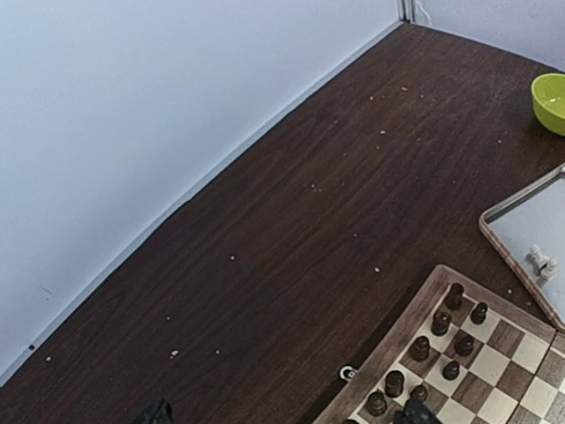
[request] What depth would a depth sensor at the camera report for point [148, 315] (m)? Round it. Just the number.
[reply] 0.46
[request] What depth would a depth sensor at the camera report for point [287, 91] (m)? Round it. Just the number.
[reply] 0.65
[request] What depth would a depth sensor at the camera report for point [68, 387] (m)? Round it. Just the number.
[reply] 0.42
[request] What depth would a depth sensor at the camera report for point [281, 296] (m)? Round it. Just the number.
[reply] 0.43
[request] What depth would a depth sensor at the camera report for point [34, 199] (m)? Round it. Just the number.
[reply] 0.43
